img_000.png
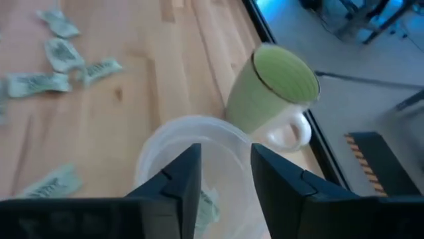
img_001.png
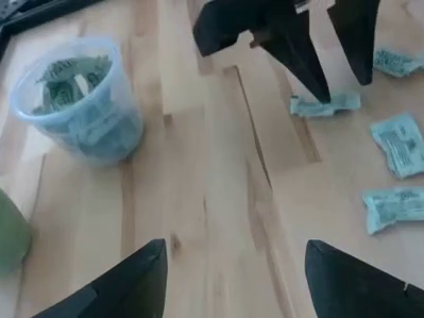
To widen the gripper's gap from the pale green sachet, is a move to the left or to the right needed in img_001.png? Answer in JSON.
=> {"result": "left"}
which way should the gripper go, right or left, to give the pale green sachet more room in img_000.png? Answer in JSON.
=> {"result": "right"}
